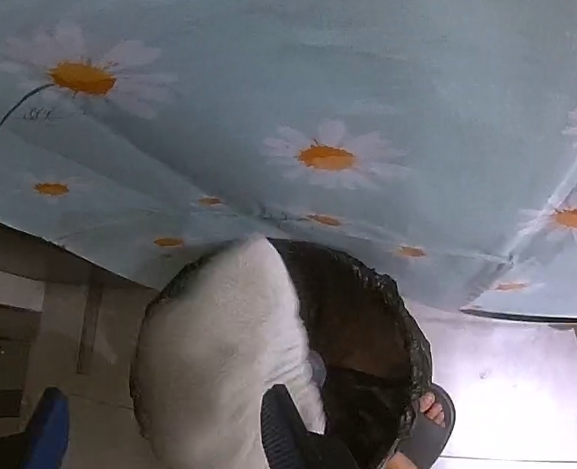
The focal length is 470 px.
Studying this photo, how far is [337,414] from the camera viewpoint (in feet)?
1.489

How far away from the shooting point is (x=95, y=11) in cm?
10.4

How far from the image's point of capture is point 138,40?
118 millimetres

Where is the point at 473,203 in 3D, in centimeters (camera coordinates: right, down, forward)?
(9.0, -1.6, 21.0)

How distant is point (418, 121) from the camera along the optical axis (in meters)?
0.150

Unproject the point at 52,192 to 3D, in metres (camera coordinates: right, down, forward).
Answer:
(-0.150, -0.030, 0.271)

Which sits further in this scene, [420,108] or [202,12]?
[420,108]

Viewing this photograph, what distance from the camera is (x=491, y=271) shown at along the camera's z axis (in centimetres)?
32.1

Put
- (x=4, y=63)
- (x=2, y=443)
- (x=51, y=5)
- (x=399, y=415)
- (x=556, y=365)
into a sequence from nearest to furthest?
(x=2, y=443)
(x=51, y=5)
(x=4, y=63)
(x=399, y=415)
(x=556, y=365)

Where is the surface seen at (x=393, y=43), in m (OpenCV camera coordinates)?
(0.030, -0.049, 0.113)

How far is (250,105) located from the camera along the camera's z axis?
0.503ft

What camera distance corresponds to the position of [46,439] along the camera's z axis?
8.4cm

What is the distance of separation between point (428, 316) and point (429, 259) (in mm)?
605

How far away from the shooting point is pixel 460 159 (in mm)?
171

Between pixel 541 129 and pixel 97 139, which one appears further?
pixel 97 139

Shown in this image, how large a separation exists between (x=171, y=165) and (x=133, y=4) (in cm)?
12.2

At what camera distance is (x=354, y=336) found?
449 mm

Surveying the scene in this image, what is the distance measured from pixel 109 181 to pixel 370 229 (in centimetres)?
15.6

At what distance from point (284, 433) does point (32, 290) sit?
3.594 feet

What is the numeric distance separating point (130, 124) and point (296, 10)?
9.6 centimetres

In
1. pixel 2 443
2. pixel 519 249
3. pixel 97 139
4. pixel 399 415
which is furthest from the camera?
pixel 399 415

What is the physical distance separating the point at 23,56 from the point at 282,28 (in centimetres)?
8.1
